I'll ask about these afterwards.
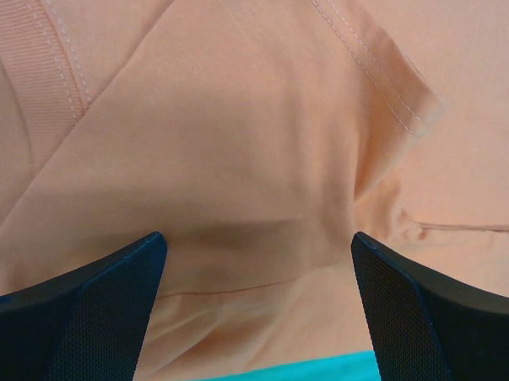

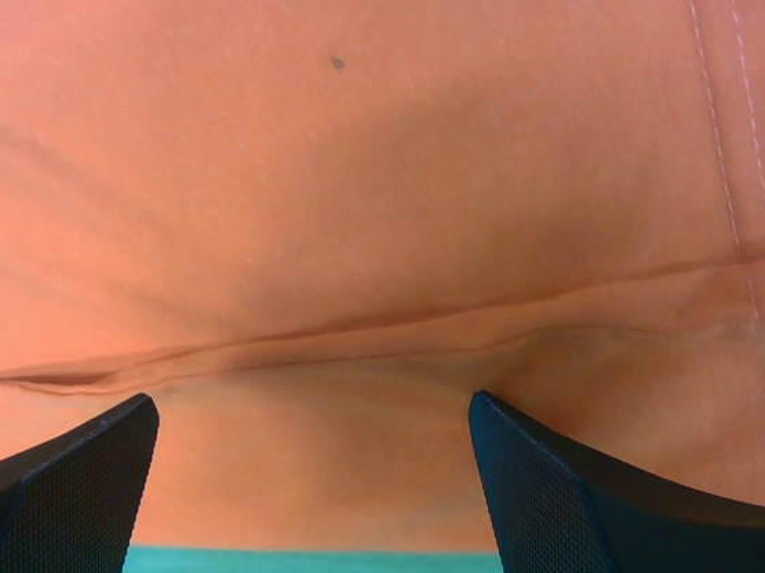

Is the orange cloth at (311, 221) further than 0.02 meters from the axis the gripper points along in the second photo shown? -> Yep.
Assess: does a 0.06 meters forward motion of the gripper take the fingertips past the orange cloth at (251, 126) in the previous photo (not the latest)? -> Yep.
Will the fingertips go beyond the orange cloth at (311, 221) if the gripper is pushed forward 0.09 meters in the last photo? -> Yep.
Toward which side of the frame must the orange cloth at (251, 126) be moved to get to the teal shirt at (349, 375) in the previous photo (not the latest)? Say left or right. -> right
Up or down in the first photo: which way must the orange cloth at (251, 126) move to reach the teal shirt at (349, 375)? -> down
